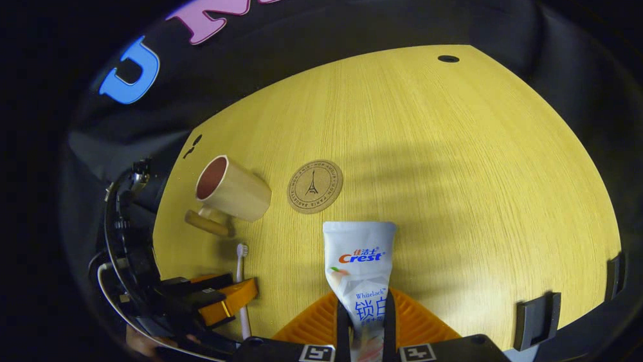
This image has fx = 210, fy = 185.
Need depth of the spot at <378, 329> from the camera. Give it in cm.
9.0 cm.
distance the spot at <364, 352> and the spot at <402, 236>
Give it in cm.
15.4 cm.
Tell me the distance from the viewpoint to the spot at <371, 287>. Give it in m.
0.104 m.
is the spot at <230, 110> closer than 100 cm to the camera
Yes.
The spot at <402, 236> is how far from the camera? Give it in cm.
21.1 cm.
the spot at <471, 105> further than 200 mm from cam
Yes.
